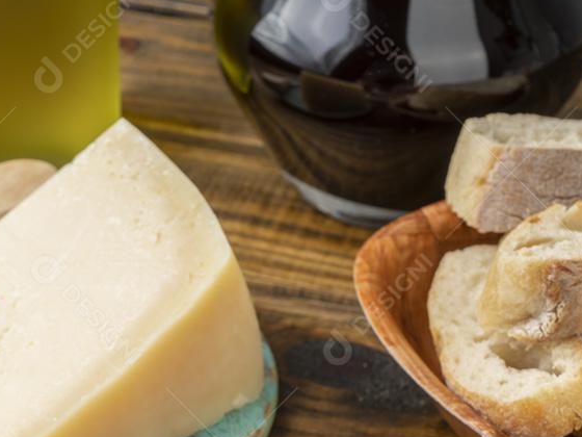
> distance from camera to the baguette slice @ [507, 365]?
58.8 cm
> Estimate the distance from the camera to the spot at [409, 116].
64.7 cm
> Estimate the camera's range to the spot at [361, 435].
62.4 cm
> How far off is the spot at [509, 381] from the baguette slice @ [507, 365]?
1.8 cm
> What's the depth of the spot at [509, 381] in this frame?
57.1 cm
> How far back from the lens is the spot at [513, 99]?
65.3 cm
